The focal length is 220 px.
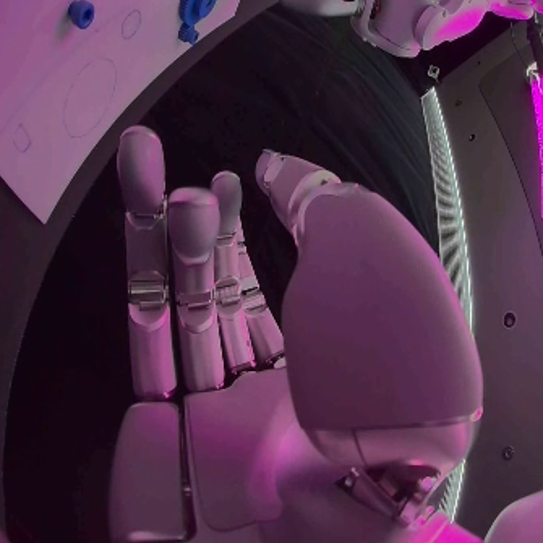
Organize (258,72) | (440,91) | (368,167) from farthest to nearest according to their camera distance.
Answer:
1. (440,91)
2. (368,167)
3. (258,72)

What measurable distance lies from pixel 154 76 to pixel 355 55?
185.8 cm

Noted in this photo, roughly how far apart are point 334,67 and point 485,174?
138.2cm

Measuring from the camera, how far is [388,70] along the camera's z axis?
168.3 centimetres

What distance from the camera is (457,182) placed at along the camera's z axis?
4.582ft

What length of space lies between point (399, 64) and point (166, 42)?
3.187 metres

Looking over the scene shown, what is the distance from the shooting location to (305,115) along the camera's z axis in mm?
940

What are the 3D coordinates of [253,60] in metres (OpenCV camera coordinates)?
(-0.100, -0.755, 0.800)

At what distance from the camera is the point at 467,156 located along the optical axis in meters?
1.324

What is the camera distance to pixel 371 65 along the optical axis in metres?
1.477

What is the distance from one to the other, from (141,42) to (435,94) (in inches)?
128.99

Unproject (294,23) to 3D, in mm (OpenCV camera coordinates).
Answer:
(110, -1238, 1003)

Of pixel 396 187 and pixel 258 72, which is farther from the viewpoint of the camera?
pixel 396 187

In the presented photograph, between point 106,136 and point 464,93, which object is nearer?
point 106,136

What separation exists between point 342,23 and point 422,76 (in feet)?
5.085

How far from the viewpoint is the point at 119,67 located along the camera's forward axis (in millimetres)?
145

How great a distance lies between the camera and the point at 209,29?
25.8cm

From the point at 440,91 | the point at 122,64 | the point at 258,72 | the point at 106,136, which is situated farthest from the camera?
the point at 440,91

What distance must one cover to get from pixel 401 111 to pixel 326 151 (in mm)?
1379

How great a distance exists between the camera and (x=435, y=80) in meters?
1.897

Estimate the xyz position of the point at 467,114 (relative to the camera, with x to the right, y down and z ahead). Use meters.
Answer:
(1.942, -1.214, 1.364)

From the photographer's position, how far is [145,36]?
5.86 inches
